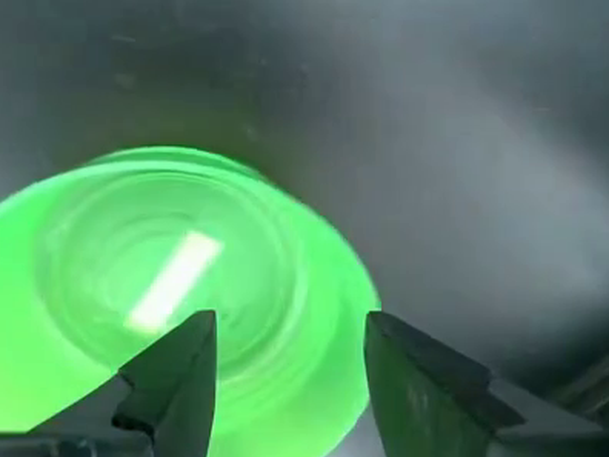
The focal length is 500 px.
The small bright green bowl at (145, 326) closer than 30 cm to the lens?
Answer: yep
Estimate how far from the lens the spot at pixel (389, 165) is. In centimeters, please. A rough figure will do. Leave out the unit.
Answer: 18
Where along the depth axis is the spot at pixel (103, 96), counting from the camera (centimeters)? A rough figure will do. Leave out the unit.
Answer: 15
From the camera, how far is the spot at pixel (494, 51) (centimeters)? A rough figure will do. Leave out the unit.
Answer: 17
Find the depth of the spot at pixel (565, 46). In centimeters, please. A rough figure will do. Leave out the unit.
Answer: 17
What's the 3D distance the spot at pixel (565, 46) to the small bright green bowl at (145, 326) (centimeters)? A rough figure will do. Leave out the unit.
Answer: 17
